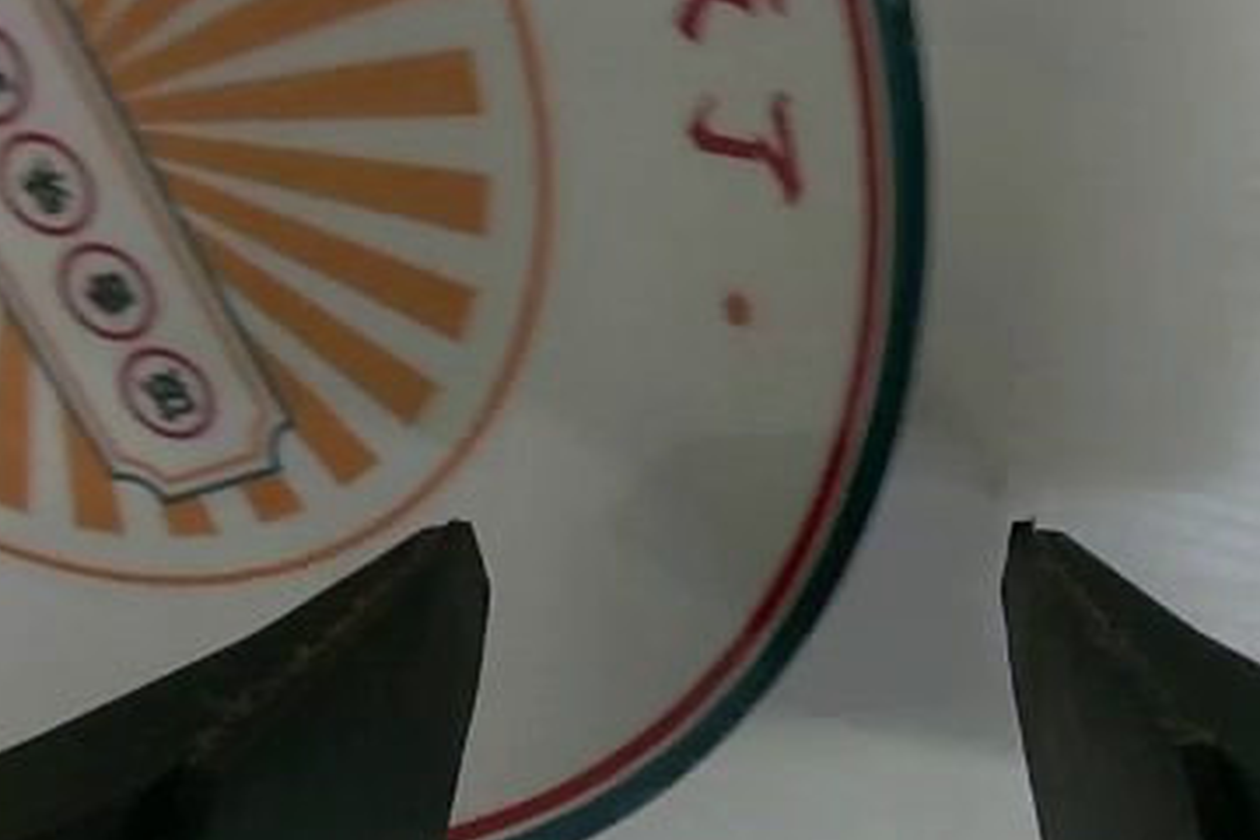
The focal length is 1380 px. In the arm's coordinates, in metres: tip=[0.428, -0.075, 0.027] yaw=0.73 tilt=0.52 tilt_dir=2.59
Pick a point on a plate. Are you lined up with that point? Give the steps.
Plate: pixel (288, 50)
Where the gripper would land: (744, 531)
Error right in the picture: about -0.050 m
Error up in the picture: about 0.051 m
Picture right, in the arm's axes = (cos(yaw), sin(yaw)) = (cos(0.73), sin(0.73)) = (0.745, 0.667)
Picture up, in the arm's axes = (-sin(yaw), cos(yaw)) = (-0.667, 0.745)
Move = error right * picture right + error up * picture up = -0.050 * (0.745, 0.667) + 0.051 * (-0.667, 0.745) = (-0.071, 0.005) m
Goal = tip + move = (0.428, -0.075) + (-0.071, 0.005) = (0.357, -0.070) m
Length of the move = sqrt((-0.071)^2 + 0.005^2) = 0.071 m
Lined up (within 0.02 m)? 0.071 >= 0.02, so no
